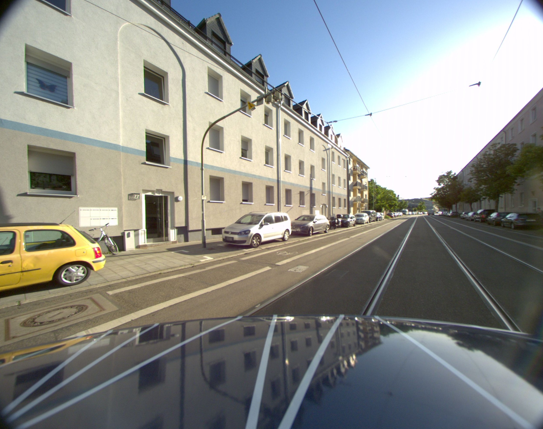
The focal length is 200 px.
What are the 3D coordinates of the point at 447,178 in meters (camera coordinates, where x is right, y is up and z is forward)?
(57.29, 11.52, 62.91)

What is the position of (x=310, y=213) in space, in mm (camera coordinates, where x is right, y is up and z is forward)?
(4237, 123, 21264)

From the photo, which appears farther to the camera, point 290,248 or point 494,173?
point 494,173

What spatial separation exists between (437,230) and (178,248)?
67.8ft

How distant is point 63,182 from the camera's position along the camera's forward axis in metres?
7.13

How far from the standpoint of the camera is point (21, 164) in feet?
19.9

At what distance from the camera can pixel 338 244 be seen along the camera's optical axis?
10.6 metres

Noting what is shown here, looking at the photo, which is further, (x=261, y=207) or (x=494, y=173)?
(x=494, y=173)

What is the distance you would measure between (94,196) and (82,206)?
490mm

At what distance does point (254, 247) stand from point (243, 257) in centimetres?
96

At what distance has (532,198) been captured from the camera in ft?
70.8

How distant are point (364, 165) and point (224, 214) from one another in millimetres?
38794

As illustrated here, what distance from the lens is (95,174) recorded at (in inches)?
291

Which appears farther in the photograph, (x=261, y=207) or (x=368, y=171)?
(x=368, y=171)

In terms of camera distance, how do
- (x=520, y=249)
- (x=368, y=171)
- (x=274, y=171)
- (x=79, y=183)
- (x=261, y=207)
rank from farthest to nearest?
(x=368, y=171)
(x=274, y=171)
(x=261, y=207)
(x=520, y=249)
(x=79, y=183)

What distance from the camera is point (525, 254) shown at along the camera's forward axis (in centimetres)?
725

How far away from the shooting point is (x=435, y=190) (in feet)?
212

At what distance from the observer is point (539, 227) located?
15487mm

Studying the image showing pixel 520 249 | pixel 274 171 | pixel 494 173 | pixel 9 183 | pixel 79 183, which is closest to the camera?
pixel 9 183

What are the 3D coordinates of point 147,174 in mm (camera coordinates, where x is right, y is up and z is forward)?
(-5439, 1748, 8829)

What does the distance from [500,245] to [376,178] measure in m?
44.2

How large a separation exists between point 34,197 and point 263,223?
7.97 meters

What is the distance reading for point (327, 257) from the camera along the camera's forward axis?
7.52 metres
